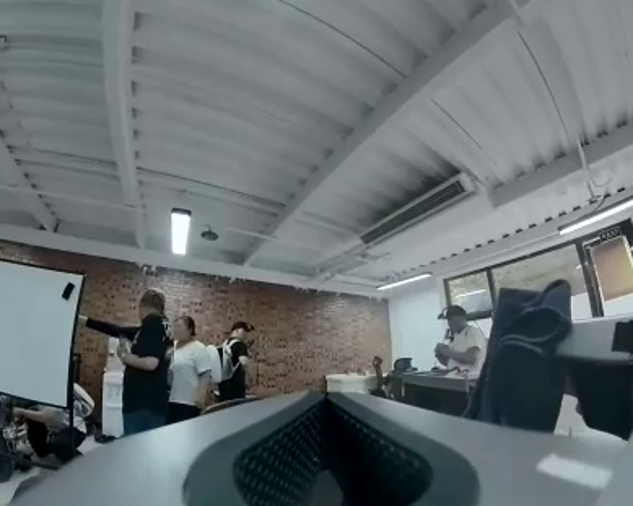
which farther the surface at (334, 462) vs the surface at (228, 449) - the surface at (334, 462)
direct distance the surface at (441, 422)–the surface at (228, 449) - 69 millimetres
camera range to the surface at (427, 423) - 68 millimetres
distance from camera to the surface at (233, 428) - 68 millimetres
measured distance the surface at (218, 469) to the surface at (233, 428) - 21 millimetres
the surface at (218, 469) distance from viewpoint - 48 millimetres
